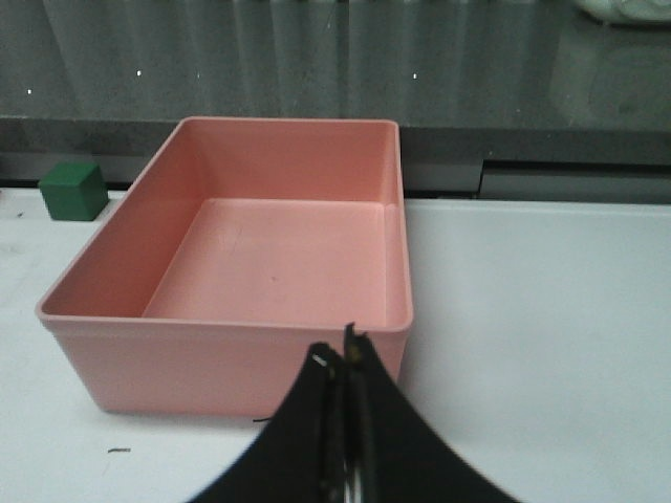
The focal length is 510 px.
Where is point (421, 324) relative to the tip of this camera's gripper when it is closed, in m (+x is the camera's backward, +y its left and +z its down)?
(-0.348, -0.078, 0.044)

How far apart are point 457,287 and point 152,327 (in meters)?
0.29

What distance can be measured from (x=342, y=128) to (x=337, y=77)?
0.573 ft

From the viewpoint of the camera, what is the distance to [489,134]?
0.58 m

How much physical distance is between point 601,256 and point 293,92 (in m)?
0.41

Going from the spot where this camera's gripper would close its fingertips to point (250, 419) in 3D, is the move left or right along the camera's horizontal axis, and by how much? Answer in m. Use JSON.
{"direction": "left", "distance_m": 0.064}

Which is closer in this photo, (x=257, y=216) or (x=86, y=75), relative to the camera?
(x=257, y=216)

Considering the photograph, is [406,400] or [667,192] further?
[667,192]

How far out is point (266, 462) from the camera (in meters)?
0.07

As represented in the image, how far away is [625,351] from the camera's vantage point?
17.18 inches

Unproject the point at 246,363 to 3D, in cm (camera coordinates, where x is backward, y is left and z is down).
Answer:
(-34.4, 5.7, 8.2)

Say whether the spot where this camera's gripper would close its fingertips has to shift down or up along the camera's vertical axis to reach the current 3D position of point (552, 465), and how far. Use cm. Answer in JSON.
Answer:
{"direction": "down", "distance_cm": 12.2}

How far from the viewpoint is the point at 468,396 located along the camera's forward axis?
40.0 centimetres

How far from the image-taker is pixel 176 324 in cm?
32.3

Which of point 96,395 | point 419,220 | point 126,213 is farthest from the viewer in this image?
point 419,220

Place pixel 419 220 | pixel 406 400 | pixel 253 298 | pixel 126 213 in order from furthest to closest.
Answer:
pixel 419 220, pixel 253 298, pixel 126 213, pixel 406 400

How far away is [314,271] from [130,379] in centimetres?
21.0

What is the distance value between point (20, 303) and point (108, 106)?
0.869 ft

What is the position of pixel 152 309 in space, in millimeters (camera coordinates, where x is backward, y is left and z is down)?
(-477, 165, 65)

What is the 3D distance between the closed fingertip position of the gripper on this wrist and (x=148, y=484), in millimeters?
293

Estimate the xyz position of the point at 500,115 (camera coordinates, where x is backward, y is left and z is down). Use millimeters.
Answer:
(-600, -195, -143)

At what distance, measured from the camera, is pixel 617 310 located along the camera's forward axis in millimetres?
476

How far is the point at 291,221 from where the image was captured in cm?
59.3

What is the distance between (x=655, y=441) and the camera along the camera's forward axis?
0.37 m

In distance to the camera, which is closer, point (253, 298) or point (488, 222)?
point (253, 298)

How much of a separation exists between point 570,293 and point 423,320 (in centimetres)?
14.9

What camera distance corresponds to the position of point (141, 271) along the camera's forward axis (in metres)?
0.47
